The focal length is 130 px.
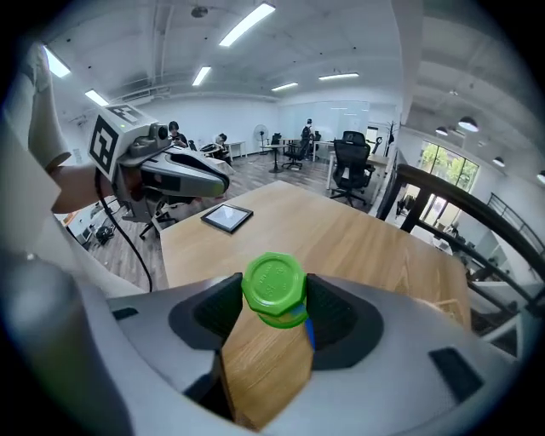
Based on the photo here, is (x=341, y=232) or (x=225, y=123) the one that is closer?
(x=341, y=232)

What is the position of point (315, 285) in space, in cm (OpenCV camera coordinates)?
(2.7, 4.8, 7.7)

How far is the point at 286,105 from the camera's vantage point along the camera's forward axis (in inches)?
200.51

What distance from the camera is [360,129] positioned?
3.607 meters

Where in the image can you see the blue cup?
[308,329]

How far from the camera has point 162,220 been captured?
174.2 cm

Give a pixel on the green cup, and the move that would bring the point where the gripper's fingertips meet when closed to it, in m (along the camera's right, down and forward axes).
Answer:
(274,289), offset (0.006, 0.002, -0.021)

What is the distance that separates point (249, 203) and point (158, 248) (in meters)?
1.701

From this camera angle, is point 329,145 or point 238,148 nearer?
point 329,145

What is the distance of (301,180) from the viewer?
3103mm

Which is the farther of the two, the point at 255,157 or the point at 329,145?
the point at 255,157

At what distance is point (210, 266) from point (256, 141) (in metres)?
6.576

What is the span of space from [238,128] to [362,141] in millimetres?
5343

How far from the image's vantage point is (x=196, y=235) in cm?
48.6

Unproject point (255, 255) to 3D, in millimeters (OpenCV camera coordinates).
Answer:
(-66, 140, 406)

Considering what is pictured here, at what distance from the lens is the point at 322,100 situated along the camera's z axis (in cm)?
397.3

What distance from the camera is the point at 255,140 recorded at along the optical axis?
5675 millimetres

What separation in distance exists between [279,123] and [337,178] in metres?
5.683

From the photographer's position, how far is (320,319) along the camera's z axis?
2.64 inches
